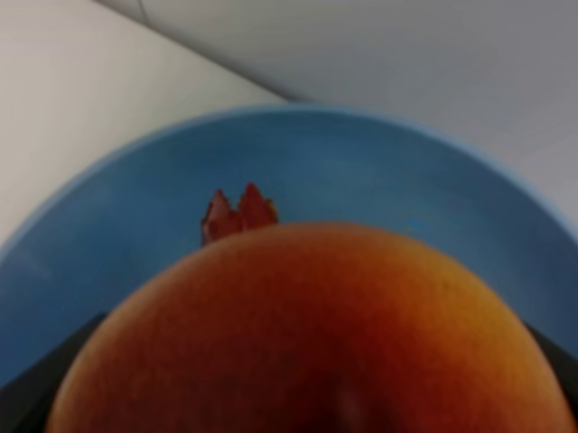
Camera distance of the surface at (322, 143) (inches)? Somewhere near 8 inches.
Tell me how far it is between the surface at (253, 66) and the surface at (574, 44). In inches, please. Close to 6 inches.
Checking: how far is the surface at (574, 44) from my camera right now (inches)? I'd estimate 8 inches.
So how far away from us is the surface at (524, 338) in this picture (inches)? 4 inches, roughly.
